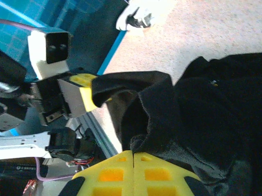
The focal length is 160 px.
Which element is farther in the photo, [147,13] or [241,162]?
[147,13]

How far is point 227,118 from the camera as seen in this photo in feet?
0.687

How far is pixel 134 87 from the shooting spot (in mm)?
164

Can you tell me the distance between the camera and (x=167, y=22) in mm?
505

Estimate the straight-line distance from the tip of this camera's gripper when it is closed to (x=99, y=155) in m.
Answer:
0.460

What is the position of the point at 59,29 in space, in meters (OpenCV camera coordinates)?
(-0.099, -0.097, 0.219)

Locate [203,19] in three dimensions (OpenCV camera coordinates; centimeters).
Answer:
(18.1, -20.3, 40.3)

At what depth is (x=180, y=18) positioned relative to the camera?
1.528ft

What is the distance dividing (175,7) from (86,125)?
1.749 ft

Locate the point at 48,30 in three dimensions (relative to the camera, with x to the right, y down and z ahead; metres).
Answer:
(-0.104, -0.086, 0.199)

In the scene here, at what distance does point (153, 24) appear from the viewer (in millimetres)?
551

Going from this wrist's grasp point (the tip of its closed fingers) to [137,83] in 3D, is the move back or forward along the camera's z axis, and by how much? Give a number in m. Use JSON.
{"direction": "forward", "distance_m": 0.072}

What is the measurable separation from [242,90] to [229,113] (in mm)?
47

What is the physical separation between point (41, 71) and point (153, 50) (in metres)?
0.361

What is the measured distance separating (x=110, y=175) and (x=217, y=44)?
1.229 ft

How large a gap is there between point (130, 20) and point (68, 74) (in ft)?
1.453

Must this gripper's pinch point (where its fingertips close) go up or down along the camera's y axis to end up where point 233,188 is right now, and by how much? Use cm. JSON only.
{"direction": "down", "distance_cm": 7.8}

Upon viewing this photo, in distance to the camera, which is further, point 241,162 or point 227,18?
point 227,18

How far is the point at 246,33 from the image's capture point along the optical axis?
0.310 m

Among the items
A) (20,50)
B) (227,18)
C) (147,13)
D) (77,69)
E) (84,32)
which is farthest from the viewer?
(84,32)

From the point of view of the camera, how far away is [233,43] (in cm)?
32.3

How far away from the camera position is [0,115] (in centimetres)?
26.8

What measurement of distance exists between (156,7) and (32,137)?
55.9cm

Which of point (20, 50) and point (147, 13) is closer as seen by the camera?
point (147, 13)

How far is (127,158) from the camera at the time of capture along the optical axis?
80 mm

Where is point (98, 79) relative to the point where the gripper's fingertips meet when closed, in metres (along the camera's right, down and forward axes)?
(-0.043, -0.060, 0.109)

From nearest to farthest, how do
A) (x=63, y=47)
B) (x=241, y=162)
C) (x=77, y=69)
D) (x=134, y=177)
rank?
(x=134, y=177), (x=241, y=162), (x=63, y=47), (x=77, y=69)
